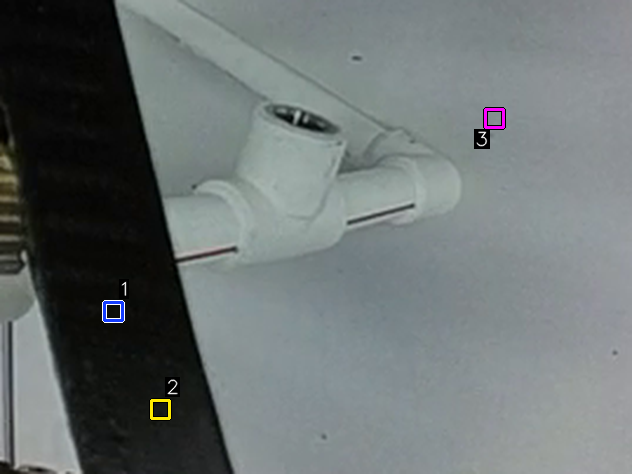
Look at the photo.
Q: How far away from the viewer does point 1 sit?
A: Around 6.5 cm.
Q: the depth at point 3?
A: Somewhere near 40.8 cm.
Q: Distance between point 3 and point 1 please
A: The distance is about 36.6 cm.
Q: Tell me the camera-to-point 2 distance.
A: Roughly 6.4 cm.
